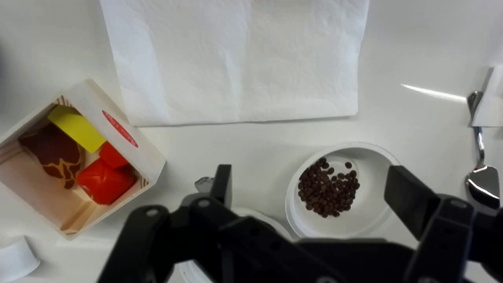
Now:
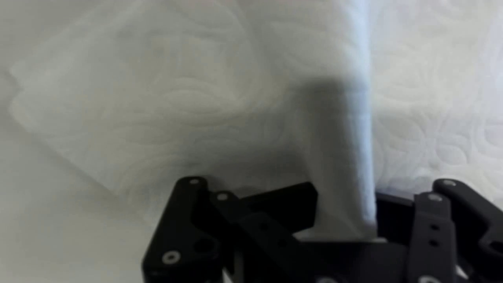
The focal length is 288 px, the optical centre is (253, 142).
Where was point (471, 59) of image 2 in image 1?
[327, 30]
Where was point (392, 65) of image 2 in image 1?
[297, 29]
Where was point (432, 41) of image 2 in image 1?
[311, 21]
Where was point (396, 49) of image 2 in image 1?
[298, 23]
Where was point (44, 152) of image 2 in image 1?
[161, 46]
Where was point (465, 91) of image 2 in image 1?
[326, 43]
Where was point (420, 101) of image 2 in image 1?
[308, 45]
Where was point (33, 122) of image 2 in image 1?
[161, 33]
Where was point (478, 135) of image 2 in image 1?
[334, 64]
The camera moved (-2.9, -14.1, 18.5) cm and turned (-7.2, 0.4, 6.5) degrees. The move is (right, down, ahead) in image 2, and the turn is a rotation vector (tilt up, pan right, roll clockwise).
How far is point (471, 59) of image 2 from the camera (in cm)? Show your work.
Same point in image 1: (327, 30)
Lens distortion: small
Corrected for the turn = (327, 30) rotated by (7.2, -0.4, -6.5) degrees = (313, -22)
Disparity in x = 313 − 471 = -158 px
Pixels from centre = 313 − 253 = 60 px
Depth = (focal length × move right − pixels from centre × move ahead) ÷ disparity = (288 × (-2.9) − 60 × 18.5) ÷ (-158) = (-835.2 − 1110) ÷ (-158) = -1945.2 ÷ (-158) = 12.3 cm
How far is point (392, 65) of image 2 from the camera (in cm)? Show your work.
Same point in image 1: (297, 29)
Lens distortion: small
Corrected for the turn = (297, 29) rotated by (7.2, -0.4, -6.5) degrees = (282, -20)
Disparity in x = 282 − 392 = -110 px
Pixels from centre = 282 − 253 = 29 px
Depth = (focal length × move right − pixels from centre × move ahead) ÷ disparity = (288 × (-2.9) − 29 × 18.5) ÷ (-110) = (-835.2 − 536.5) ÷ (-110) = -1371.7 ÷ (-110) = 12.5 cm
